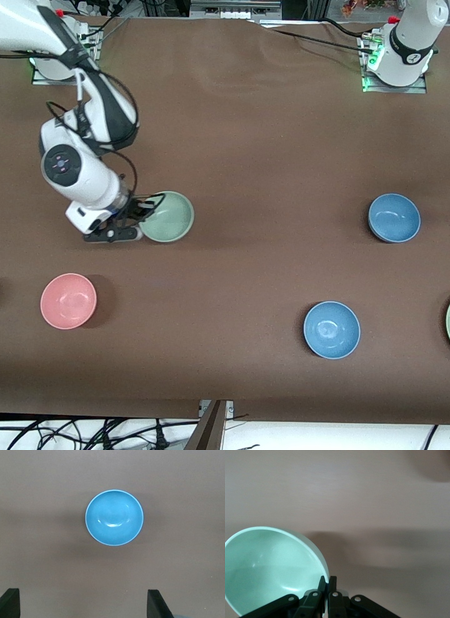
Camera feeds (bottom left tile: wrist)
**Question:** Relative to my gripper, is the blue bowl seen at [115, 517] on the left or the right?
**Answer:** Right

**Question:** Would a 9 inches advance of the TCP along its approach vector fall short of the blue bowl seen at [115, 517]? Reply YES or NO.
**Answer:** YES

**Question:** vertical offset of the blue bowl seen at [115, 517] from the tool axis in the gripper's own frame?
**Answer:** Up by 0.6 inches

